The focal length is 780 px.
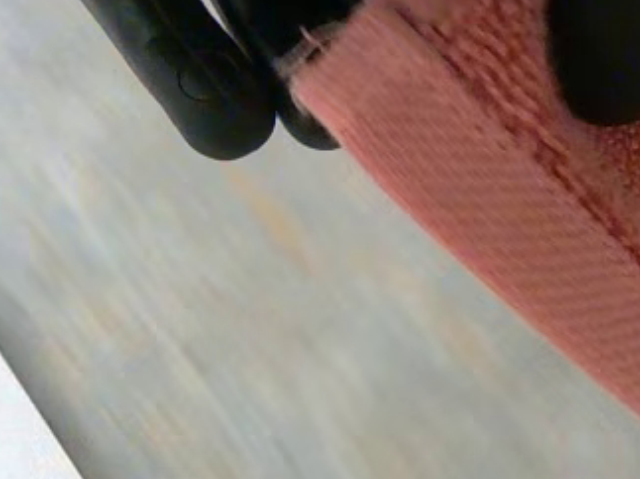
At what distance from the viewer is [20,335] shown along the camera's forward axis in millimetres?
615

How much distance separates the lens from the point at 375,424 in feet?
1.74

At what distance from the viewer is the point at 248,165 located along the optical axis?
0.57m

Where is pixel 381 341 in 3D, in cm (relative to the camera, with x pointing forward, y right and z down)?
(53.2, 4.2, 6.8)

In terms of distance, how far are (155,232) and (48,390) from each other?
0.455ft

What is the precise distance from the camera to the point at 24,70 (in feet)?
2.07

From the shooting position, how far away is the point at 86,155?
0.61m

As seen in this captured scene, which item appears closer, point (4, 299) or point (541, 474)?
point (541, 474)

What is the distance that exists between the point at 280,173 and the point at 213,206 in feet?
0.18

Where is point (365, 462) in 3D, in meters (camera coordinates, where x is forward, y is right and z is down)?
(0.530, 0.031, 0.146)

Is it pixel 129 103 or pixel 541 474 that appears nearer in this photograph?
pixel 541 474

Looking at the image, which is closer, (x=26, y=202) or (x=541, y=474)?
(x=541, y=474)

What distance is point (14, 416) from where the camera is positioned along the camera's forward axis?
1.954 ft

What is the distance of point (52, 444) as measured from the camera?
59.3cm

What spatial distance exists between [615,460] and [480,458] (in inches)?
3.32

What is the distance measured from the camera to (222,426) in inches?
22.11

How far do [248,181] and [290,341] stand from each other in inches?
4.64

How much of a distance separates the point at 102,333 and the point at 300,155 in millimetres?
194

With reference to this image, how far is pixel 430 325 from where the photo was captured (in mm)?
523

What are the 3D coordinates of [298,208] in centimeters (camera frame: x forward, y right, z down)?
(55.7, -1.5, -2.2)

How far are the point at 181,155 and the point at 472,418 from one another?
28.0 centimetres
